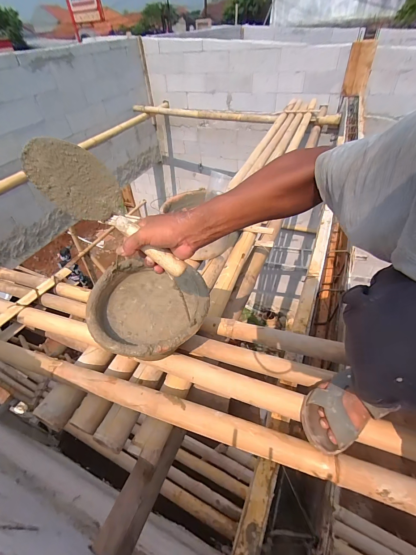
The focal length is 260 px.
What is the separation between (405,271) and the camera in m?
0.23

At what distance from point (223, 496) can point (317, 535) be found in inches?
68.19

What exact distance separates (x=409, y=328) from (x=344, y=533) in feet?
7.72

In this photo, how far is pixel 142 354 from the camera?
1.601 ft

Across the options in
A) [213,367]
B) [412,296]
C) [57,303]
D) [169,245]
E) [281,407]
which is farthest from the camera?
[57,303]

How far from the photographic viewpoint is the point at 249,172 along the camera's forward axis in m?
1.75

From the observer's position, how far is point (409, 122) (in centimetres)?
22.0

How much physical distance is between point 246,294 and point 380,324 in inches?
35.19

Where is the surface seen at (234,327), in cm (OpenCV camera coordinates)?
(7.2, 13.7, 71.5)

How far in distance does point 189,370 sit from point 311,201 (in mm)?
456

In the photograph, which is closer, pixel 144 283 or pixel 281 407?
pixel 281 407

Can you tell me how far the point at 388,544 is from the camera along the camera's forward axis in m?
1.67

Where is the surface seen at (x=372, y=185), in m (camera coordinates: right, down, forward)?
(0.163, -0.091, 0.257)

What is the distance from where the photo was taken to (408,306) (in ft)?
0.71

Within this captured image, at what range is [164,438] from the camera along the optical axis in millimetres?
595

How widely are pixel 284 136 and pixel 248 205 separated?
2.27m

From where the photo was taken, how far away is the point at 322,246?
3.388ft

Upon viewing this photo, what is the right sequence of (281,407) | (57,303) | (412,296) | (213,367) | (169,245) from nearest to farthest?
(412,296)
(169,245)
(281,407)
(213,367)
(57,303)

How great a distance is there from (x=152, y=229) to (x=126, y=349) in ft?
0.83

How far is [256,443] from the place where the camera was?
0.51 m

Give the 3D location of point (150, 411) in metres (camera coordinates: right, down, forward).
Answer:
(-0.127, 0.297, 0.577)

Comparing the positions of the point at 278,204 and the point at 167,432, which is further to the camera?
the point at 167,432

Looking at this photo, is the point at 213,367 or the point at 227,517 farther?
the point at 227,517
